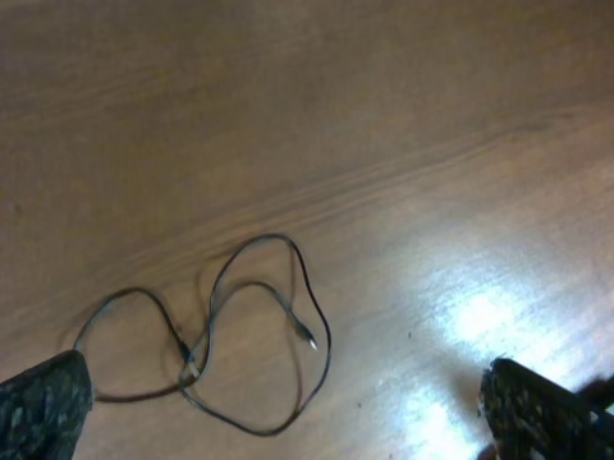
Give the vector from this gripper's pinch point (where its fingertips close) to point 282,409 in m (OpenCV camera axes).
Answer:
(-0.021, 0.137, 0.297)

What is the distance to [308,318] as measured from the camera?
40.5cm

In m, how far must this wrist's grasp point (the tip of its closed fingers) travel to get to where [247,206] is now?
0.308

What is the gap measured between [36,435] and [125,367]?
1.009 feet

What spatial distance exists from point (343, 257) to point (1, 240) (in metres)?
0.300

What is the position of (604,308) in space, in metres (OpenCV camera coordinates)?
(0.368, 0.098, 0.518)

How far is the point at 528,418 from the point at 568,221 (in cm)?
50.9

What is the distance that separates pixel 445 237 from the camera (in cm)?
45.6

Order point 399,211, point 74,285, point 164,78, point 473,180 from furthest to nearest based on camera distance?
point 473,180 → point 399,211 → point 164,78 → point 74,285

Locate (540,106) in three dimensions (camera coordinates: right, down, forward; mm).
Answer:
(282, -149, 505)

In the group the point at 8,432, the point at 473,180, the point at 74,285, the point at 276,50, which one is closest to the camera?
the point at 8,432

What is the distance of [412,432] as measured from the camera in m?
0.431

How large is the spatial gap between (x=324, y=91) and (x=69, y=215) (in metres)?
0.266

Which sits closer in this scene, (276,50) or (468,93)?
(276,50)

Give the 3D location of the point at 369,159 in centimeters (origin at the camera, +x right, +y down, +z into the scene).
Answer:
(6.4, -7.4, 43.4)

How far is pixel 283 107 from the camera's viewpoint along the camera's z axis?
409 mm

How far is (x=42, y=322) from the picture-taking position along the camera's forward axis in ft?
1.107

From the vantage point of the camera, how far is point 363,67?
0.438 meters

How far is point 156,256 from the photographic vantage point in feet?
1.204

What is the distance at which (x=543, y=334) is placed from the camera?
48.8 cm

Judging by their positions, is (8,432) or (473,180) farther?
(473,180)

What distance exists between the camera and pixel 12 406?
6.7 centimetres

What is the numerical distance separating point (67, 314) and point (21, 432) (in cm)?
31.4

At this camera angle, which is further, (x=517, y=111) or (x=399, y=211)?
(x=517, y=111)

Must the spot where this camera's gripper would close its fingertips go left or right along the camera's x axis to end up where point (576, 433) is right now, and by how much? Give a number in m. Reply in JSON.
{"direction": "right", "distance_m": 0.048}

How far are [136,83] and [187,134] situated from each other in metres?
0.063

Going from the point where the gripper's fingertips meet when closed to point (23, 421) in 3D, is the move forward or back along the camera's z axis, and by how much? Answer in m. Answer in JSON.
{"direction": "back", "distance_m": 0.025}
